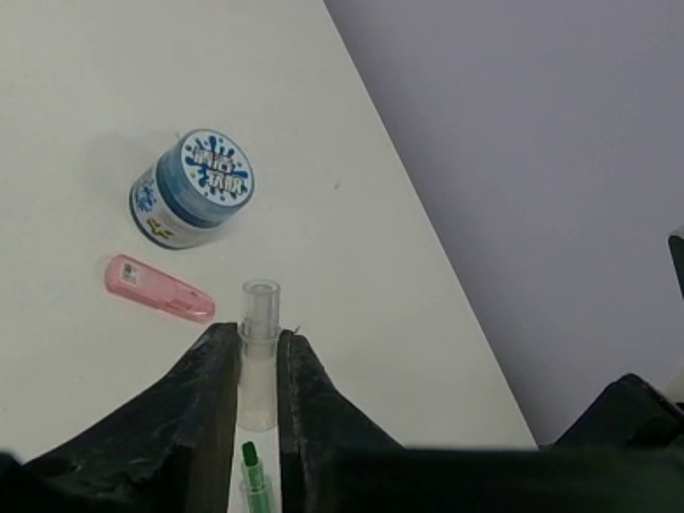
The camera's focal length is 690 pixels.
(1) How long would a straight line from point column 424, row 388 to point column 524, row 70 be, in centimetres? Roughly is fine. Leave out the unit.
Solution: 34
(2) Which has more distance from the camera: point column 238, row 348 or point column 61, row 107?
Solution: point column 61, row 107
(3) Could you estimate how far point column 114, row 370 is from the camera, in centimetres? Roughly is fine. Leave out the unit.
Solution: 43
(4) Can you tell if point column 424, row 388 is closer to the camera than point column 166, row 163?
Solution: No.
